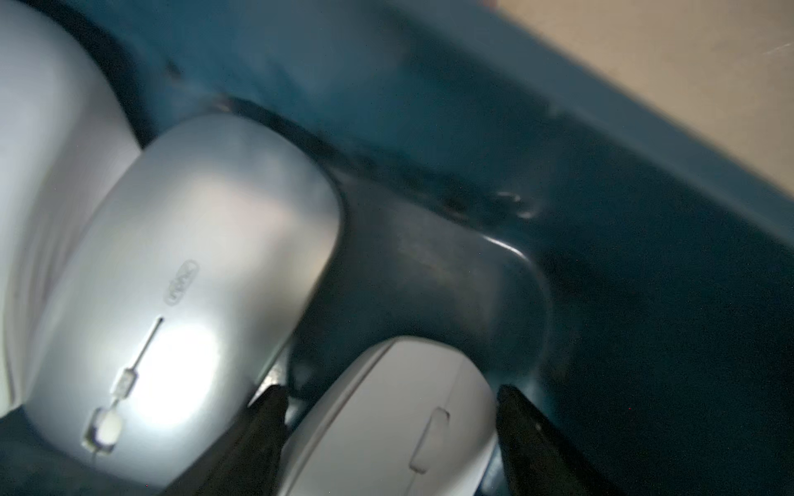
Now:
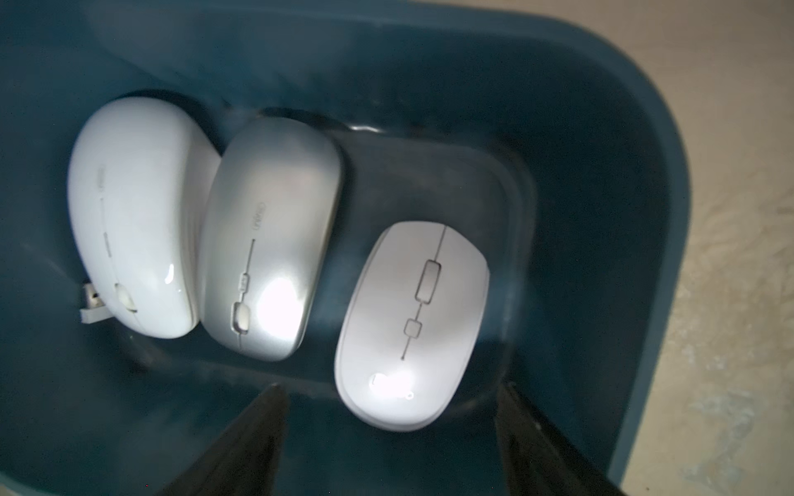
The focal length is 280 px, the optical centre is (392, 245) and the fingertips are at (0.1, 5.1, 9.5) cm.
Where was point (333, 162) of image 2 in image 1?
[329, 217]
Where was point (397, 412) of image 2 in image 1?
out of view
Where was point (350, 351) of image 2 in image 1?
out of view
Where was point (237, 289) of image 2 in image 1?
[108, 391]
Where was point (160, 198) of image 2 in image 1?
[4, 183]
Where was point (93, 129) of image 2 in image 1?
out of view
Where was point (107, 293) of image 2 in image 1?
out of view
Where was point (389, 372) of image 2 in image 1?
out of view
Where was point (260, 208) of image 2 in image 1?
[188, 270]
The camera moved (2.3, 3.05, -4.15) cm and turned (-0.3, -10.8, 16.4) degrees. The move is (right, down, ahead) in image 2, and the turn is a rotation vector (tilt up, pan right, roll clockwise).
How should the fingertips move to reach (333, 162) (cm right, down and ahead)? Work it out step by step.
Same point in image 1: (329, 217)
Lens distortion: small
Without the rotation = (329, 217) rotated by (0.3, 10.8, -16.4) degrees = (377, 227)
Disparity in y = 227 - 162 = 65 px
Pixels from centre = 227 - 245 = -18 px
Depth = (focal length * move down - pixels from centre * move ahead) / disparity = (280 * 3.05 - (-18) * (-4.15)) / 65 = (854 - 74.7) / 65 = 779.3 / 65 = 12.0 cm
Right of the camera ~ -2.6 cm
Down from the camera ~ -3.3 cm
From the fingertips = (right, down, depth) - fingertips = (-2.6, -3.3, 12.0) - (0.1, 5.1, 9.5) = (-2.7, -8.4, 2.5) cm
Between the fingers? no
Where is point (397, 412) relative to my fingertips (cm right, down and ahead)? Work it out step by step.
Same point in image 1: out of view, so can't triangulate
Depth by eye ~ 11.8 cm
Right of the camera ~ 0.2 cm
Down from the camera ~ 6.6 cm
From the fingertips = (right, down, depth) - fingertips = (0.2, 6.6, 11.8) - (0.1, 5.1, 9.5) = (0.1, 1.5, 2.3) cm
Between the fingers? no
